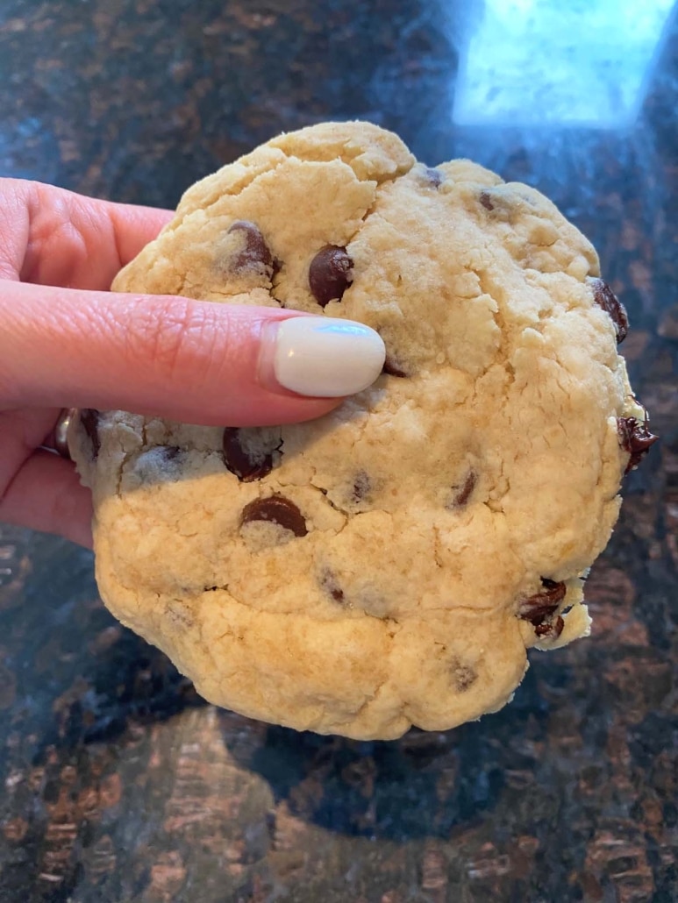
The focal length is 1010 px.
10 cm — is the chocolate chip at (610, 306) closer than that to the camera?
Nope
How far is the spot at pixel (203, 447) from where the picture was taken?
I'd estimate 16.0 cm.
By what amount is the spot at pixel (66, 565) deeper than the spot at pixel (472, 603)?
Roughly 6.5 cm farther from the camera.
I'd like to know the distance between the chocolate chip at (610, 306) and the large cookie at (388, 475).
That's roughly 4.6 cm.
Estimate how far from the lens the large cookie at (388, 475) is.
Close to 15.2 cm.
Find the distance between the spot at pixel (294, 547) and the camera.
Roughly 15.5 cm.
